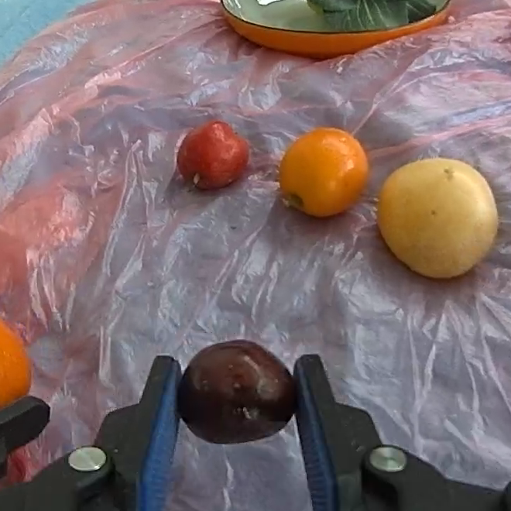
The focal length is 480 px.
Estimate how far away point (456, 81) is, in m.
0.24
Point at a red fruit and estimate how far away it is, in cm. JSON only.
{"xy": [214, 155], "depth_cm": 22.0}
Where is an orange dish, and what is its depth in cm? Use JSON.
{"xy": [330, 41], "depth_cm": 26.6}
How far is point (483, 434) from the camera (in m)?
0.14
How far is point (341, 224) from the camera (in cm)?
20.9
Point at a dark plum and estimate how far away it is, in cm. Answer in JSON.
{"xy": [238, 392], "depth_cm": 10.5}
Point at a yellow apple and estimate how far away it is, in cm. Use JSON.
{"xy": [435, 217], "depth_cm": 17.1}
